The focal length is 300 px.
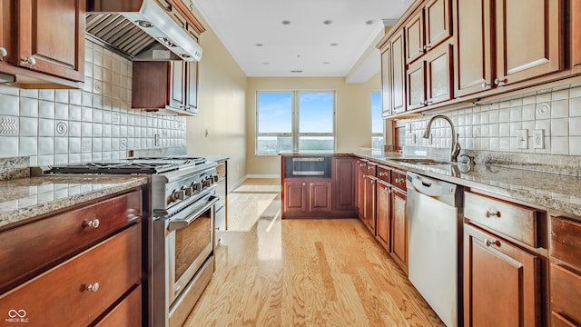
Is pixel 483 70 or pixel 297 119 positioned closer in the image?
pixel 483 70

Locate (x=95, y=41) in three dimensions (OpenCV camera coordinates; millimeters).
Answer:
(-1261, -791, 1919)

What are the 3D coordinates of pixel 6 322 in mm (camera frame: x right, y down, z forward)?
(-666, 372, 695)

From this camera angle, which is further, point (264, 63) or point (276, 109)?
point (276, 109)

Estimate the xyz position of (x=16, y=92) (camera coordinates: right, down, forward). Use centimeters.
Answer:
(-127, -33, 138)

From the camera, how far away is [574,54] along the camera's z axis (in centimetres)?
119

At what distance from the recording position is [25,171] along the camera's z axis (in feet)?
4.67

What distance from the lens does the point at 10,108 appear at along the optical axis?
1347mm

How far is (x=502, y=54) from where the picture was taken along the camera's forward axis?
1.61 m

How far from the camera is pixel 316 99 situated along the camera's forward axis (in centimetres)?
849

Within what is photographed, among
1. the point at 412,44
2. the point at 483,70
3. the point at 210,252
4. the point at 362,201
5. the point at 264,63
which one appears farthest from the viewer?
the point at 264,63

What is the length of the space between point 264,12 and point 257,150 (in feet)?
15.4

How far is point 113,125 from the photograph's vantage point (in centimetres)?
212

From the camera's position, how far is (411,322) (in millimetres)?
1687

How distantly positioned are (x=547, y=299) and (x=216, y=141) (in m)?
4.69

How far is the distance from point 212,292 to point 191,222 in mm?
656

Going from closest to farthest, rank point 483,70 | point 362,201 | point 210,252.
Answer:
point 483,70
point 210,252
point 362,201

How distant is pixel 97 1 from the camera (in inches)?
60.9

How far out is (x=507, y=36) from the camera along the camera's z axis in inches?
61.7

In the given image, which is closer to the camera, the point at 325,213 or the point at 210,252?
the point at 210,252

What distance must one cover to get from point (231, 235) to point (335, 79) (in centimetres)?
629

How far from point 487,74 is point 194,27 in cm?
232

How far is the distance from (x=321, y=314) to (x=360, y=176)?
204 cm
